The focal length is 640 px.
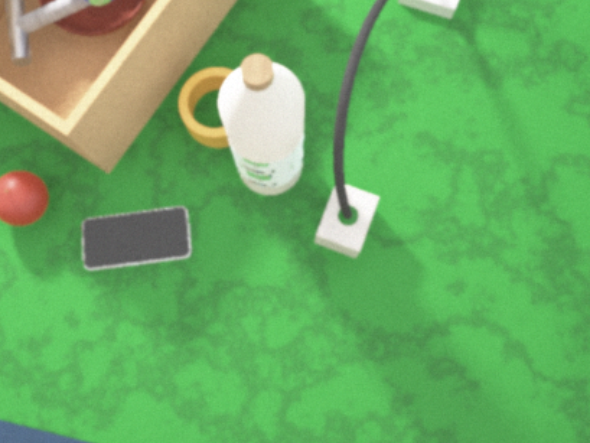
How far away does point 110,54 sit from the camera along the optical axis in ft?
2.960

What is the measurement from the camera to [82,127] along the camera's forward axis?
2.386ft

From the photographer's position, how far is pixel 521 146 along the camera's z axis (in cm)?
87.8

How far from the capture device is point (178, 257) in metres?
0.842

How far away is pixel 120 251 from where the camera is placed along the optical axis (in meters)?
0.843

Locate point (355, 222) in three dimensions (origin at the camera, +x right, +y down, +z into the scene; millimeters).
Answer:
(74, 1, 795)

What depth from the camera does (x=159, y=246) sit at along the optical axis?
84.4 centimetres

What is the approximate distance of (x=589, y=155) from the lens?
0.876 m

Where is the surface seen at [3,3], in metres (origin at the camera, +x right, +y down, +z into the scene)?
(-0.434, -0.324, 0.899)

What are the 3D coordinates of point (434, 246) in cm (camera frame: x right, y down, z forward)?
(18.0, 3.1, 85.3)

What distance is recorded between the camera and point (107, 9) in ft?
2.990

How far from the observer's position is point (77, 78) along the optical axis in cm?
89.5
